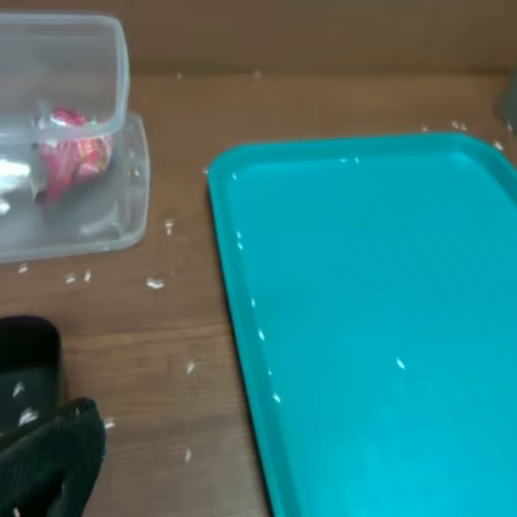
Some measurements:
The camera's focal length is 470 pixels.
If you want to line up with the red wrapper, is it a left or a right move?
A. right
B. left
B. left
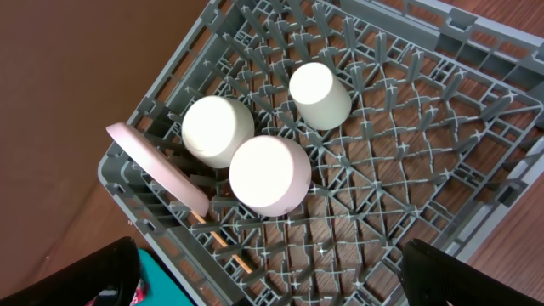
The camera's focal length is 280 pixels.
If you want to line up with the wooden stick, is it a left or a right move?
A. right
B. left
B. left
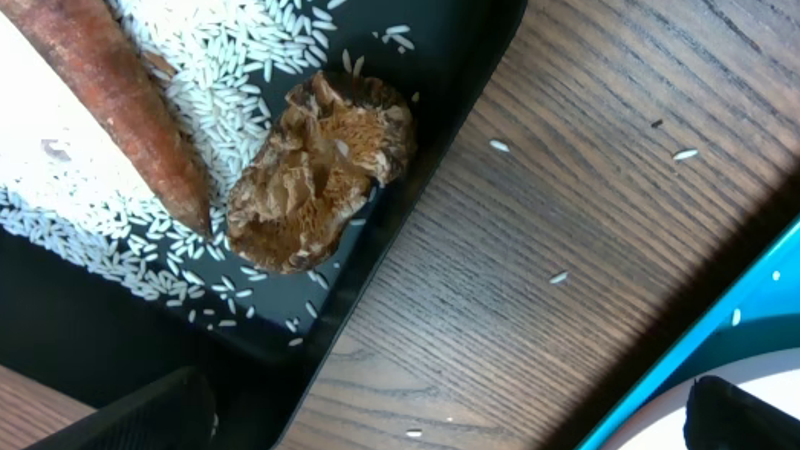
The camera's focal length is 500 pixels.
If you want to line up with the black tray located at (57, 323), is it a left or a right move?
A. left
B. right
A. left
